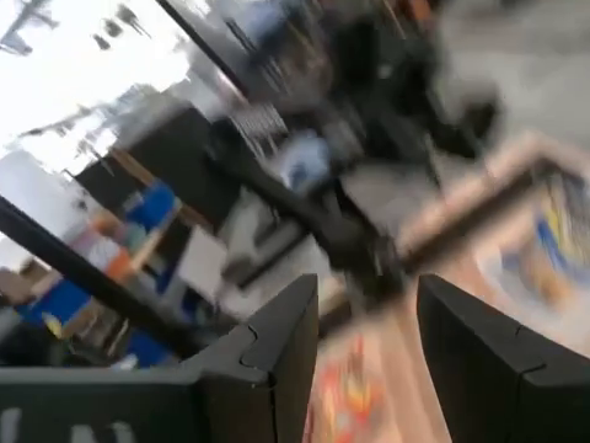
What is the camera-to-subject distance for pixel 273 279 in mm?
1210

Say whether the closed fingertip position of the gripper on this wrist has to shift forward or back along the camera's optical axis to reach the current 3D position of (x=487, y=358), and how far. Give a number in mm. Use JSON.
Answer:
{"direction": "back", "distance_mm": 44}

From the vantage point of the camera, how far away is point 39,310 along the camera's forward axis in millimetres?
2440

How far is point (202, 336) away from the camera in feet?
2.560

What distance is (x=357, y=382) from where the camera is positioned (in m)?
0.562

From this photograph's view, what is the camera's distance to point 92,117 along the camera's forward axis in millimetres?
4132

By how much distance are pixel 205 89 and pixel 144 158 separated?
3.317 ft

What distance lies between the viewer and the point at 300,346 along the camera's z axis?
0.250ft

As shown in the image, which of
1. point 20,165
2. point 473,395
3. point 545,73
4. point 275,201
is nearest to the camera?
point 473,395

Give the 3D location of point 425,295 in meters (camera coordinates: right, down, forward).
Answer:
(0.032, 0.018, 0.093)

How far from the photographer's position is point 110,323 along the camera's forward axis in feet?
9.915

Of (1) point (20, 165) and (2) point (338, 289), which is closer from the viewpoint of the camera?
(2) point (338, 289)

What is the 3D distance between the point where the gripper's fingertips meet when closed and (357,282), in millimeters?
674

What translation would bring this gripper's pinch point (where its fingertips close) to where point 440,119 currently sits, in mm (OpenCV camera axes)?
(126, -121, 279)

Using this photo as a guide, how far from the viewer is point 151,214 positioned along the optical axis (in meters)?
2.929

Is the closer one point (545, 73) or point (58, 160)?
point (545, 73)

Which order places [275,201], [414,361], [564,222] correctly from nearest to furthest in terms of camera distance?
[564,222] < [414,361] < [275,201]

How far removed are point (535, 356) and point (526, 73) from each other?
3414 millimetres

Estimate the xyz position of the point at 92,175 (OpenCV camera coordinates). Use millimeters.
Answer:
(-1920, -439, 3970)

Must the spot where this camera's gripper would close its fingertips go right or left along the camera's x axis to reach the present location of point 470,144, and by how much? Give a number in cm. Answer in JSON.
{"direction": "right", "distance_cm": 14.5}

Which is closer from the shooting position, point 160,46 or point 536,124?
point 536,124

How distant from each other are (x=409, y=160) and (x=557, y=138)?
7.077 feet

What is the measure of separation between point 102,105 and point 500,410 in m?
4.681

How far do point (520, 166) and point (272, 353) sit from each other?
0.772 metres

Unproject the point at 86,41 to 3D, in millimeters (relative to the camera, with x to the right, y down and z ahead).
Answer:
(-1987, -1729, 3991)

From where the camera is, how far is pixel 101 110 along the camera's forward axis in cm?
415.4

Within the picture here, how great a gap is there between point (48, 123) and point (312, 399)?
13.964 ft
